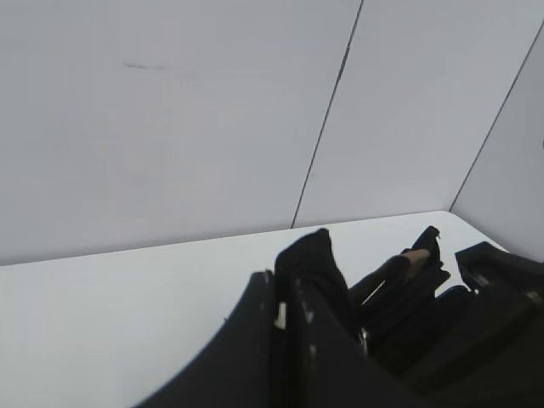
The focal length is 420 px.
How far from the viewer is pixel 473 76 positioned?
2.228 feet

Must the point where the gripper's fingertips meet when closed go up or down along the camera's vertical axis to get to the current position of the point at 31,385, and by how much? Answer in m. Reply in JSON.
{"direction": "down", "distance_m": 0.126}

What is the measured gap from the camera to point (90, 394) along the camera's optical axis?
35.1 centimetres

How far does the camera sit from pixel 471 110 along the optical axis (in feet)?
2.370

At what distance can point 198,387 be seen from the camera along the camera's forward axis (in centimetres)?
6.6

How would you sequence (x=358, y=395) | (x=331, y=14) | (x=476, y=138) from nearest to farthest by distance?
1. (x=358, y=395)
2. (x=331, y=14)
3. (x=476, y=138)

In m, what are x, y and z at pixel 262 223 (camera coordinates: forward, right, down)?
(0.629, -0.018, 0.047)

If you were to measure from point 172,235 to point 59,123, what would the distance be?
0.204 metres

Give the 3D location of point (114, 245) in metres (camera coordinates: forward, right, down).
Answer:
(0.524, -0.200, 0.066)

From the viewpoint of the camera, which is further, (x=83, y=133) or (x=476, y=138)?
(x=476, y=138)

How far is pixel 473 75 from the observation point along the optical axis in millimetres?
677

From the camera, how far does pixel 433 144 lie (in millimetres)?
720

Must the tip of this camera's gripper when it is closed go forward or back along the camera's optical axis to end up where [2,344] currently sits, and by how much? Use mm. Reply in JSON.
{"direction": "forward", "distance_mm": 248}

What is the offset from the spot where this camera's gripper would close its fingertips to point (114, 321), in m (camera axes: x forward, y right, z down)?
(0.302, -0.163, 0.098)

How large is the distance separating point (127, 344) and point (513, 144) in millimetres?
702

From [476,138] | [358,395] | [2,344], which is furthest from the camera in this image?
[476,138]

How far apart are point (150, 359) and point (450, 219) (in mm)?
617

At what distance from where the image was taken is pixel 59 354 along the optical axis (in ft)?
1.230

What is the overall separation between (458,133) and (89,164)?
60.1 centimetres

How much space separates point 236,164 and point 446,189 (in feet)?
1.525

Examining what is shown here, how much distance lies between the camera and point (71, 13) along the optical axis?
38.3 centimetres

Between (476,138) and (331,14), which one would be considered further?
(476,138)

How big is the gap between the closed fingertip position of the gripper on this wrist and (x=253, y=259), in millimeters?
442

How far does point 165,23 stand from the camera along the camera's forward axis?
424mm

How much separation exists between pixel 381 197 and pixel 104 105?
0.477 meters

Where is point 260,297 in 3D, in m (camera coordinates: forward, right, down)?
(0.099, -0.003, 0.025)
